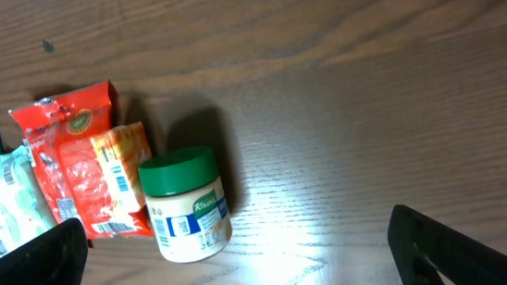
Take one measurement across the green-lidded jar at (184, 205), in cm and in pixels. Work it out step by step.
True span ≈ 6.0 cm
Edges: (150, 215), (223, 195)
Apparent span = √((223 - 150)² + (215 - 195)²) = 76 px
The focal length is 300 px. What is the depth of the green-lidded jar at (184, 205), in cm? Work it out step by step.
Distance from the camera = focal length · true span / apparent span = 300 · 6.0 / 76 = 23.7 cm
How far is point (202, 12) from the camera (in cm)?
26.2
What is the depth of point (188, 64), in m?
0.276
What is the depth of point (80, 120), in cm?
29.4
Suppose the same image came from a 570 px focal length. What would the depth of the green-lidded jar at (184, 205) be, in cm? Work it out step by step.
Distance from the camera = focal length · true span / apparent span = 570 · 6.0 / 76 = 45.0 cm
